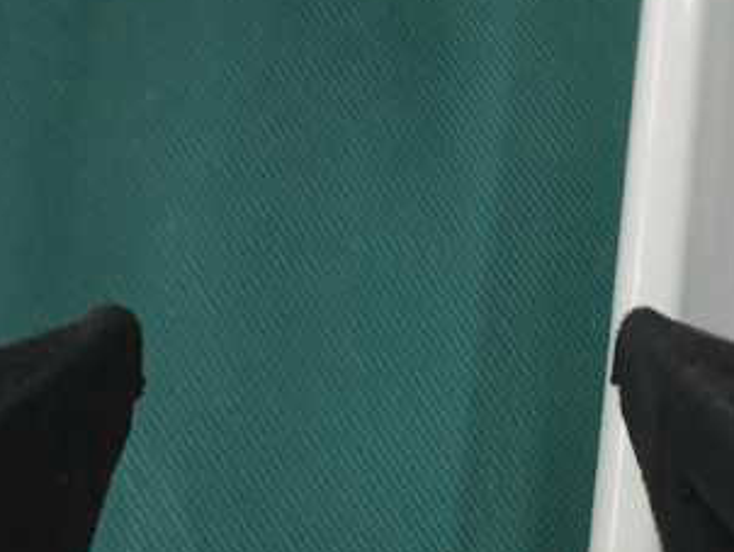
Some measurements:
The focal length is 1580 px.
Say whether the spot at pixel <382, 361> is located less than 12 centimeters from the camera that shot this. No.
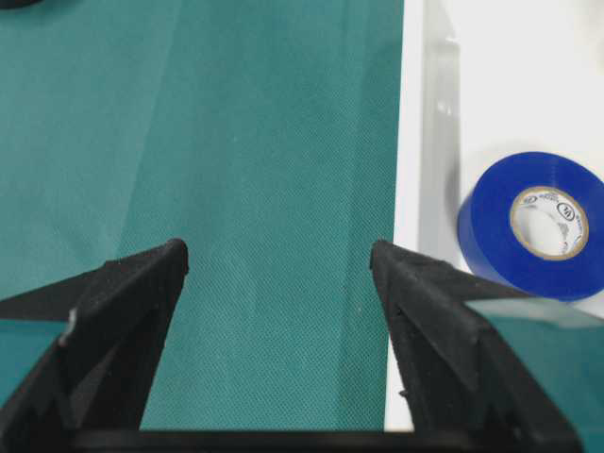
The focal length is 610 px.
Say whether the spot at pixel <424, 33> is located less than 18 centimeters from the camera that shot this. No.
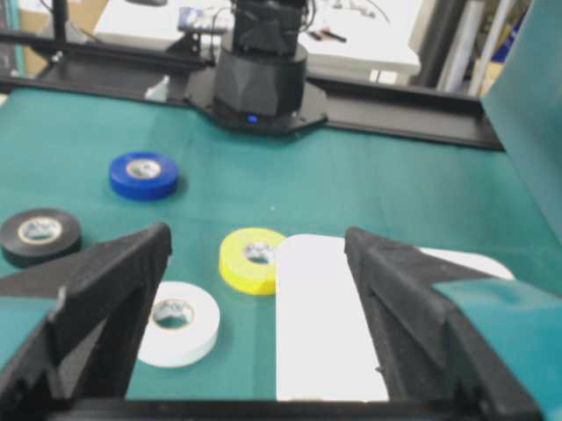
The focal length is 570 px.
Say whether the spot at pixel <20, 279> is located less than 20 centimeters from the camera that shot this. Yes.
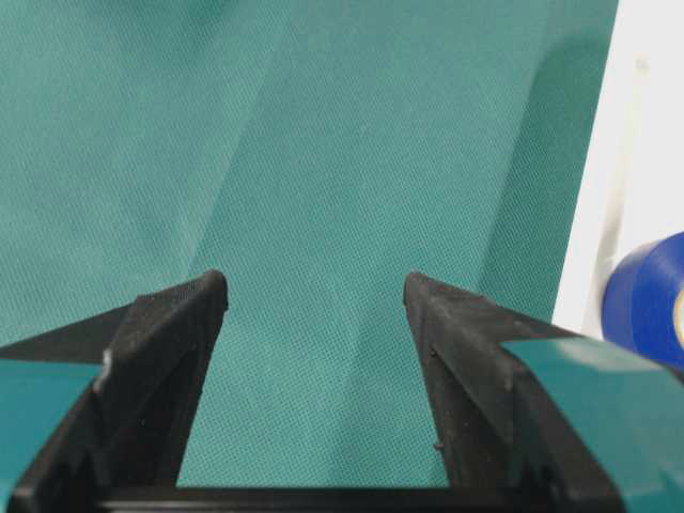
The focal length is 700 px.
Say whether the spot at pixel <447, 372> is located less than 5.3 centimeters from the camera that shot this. No.
